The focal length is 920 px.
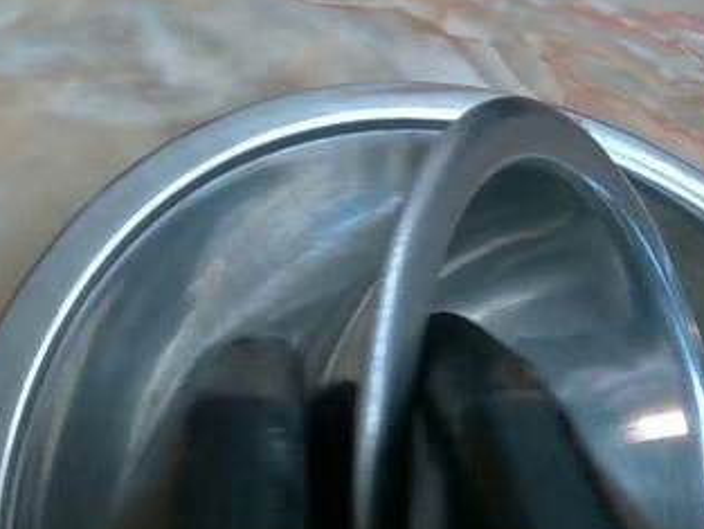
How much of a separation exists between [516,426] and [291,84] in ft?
0.560

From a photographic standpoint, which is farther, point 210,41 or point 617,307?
point 210,41

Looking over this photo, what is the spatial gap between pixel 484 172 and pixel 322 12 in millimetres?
150

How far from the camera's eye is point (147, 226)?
150 millimetres

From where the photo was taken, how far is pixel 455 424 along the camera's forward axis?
0.244ft

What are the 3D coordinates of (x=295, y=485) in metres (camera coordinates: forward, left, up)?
(0.065, 0.004, -0.016)

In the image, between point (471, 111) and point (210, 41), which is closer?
point (471, 111)

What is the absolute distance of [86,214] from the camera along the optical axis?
0.150m

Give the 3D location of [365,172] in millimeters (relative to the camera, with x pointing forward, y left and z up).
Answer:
(168, -2, 17)

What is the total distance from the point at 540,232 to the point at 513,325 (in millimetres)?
17

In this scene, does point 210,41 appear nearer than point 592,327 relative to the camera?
No

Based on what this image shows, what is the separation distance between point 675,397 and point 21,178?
0.136 m

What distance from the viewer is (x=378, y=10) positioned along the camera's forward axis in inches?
10.15

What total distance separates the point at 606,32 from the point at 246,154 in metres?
0.168

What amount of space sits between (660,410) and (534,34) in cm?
14.1

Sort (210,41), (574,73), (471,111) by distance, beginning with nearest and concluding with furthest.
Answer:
1. (471,111)
2. (210,41)
3. (574,73)

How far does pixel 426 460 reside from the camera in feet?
0.255

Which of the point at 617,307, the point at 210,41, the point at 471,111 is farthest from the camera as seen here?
the point at 210,41

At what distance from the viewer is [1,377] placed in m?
0.135

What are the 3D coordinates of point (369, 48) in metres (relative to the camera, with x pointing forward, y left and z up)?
(0.247, -0.004, 0.058)

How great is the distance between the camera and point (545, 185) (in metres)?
0.143

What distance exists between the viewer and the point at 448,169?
10.5cm

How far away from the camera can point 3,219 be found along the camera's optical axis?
0.180m
